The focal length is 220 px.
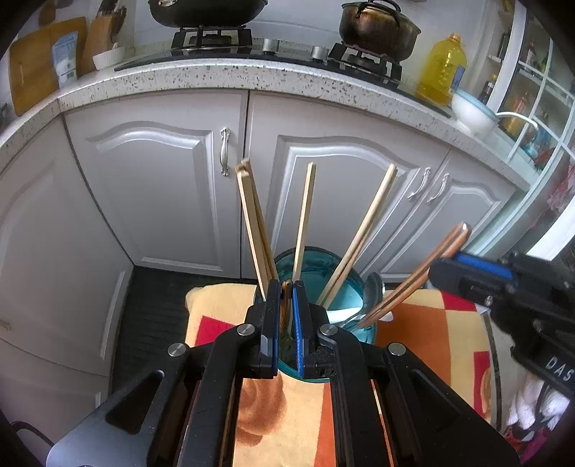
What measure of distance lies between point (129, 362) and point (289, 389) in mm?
681

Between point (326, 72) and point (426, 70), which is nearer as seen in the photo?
point (326, 72)

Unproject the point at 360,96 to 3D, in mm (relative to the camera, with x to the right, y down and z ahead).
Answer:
(121, -220, 288)

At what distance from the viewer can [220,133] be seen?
361mm

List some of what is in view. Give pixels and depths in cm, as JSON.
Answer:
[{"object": "spoon", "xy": [374, 287], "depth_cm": 17.8}, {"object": "white cabinet doors", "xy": [155, 187], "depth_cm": 45.1}, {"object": "teal holder cup", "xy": [325, 266], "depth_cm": 22.1}, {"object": "brown wooden handle", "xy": [286, 304], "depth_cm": 12.0}, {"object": "speckled counter", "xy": [252, 77], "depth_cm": 26.7}]

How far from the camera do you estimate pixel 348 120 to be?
346 mm

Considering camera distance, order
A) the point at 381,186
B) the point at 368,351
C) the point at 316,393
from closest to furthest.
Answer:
the point at 368,351 → the point at 381,186 → the point at 316,393

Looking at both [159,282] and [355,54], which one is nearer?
[355,54]

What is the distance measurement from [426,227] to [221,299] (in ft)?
2.024

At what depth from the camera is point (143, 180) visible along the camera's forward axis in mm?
431

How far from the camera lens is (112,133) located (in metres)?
0.321

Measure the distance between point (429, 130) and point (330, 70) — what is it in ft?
0.713

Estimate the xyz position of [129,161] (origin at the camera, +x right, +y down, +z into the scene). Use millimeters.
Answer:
(-343, -163, 385)

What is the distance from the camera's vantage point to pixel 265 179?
0.457m

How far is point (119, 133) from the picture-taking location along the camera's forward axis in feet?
1.074

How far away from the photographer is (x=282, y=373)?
0.828 ft

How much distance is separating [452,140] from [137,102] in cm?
61.6

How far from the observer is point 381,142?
0.380 meters
